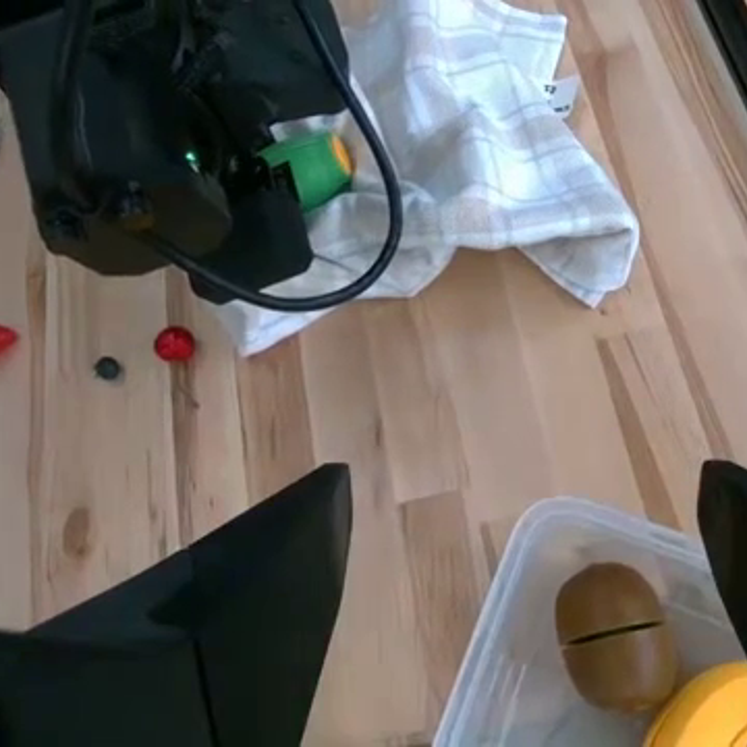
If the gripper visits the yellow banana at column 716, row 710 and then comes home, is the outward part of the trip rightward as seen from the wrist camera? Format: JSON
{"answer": "yes"}
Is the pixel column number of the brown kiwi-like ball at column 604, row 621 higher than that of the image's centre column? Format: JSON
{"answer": "yes"}
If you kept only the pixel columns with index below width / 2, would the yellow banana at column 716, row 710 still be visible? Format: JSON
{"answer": "no"}
